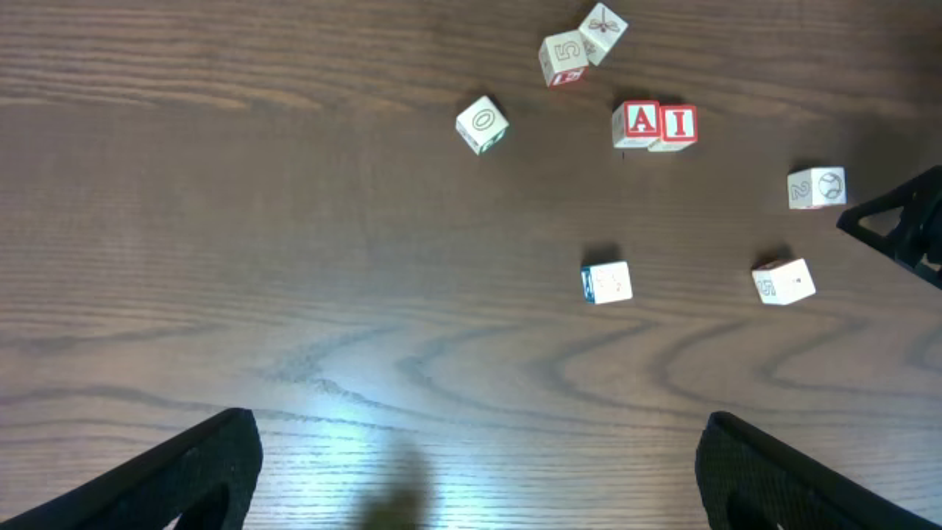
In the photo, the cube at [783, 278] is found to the right of the gripper.
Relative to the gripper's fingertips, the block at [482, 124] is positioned 1cm right, 1cm up and 32cm forward.
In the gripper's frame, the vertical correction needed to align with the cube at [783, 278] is 11cm down.
